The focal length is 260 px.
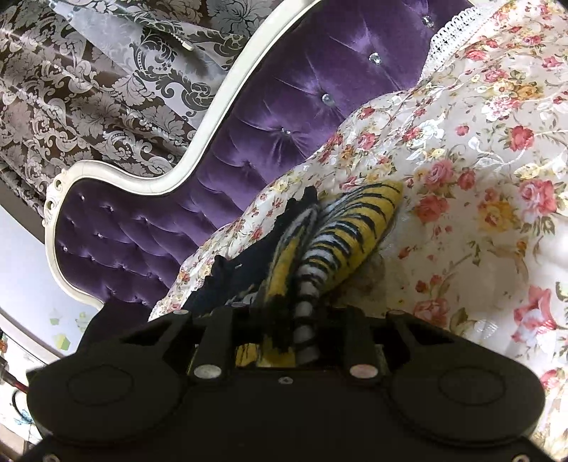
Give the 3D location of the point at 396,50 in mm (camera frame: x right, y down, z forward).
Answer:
(141, -237, 264)

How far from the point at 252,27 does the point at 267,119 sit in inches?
6.40

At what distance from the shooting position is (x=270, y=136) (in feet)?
1.302

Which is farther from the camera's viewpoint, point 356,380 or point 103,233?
point 103,233

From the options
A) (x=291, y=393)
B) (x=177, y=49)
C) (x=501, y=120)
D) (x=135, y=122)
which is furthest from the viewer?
(x=135, y=122)

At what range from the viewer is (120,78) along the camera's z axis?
37.6 cm

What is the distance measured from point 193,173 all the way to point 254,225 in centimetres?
22.6

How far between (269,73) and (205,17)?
17.8 cm

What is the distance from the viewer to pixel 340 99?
0.331m

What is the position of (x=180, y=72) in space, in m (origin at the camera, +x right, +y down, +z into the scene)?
(-0.180, -0.271, 0.361)

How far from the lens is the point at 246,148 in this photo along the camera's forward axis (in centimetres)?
42.6

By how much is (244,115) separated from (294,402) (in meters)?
0.417

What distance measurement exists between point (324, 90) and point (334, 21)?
0.341 ft

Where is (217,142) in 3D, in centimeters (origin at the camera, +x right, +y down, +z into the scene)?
(-12.7, -16.5, 44.9)

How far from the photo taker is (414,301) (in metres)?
0.133

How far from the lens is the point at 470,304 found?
10.4 centimetres

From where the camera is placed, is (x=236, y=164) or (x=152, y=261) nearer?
(x=236, y=164)

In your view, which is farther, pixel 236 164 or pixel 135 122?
pixel 135 122

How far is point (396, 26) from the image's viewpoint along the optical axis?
0.242 metres

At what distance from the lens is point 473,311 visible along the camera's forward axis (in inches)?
3.99

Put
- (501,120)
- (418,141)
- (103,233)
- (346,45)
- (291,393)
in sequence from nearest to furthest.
(291,393) < (501,120) < (418,141) < (346,45) < (103,233)

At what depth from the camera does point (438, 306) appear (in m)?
0.119

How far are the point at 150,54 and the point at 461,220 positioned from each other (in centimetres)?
48.1
